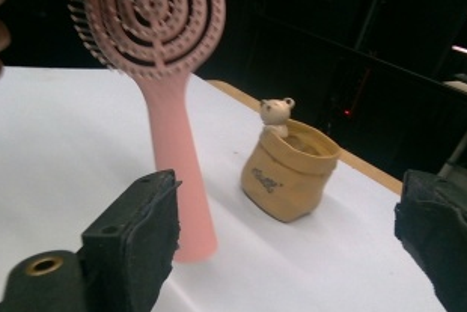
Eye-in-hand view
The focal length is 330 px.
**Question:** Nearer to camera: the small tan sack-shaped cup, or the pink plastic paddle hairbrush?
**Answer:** The pink plastic paddle hairbrush

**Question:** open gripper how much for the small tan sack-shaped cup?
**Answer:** 7.4 cm

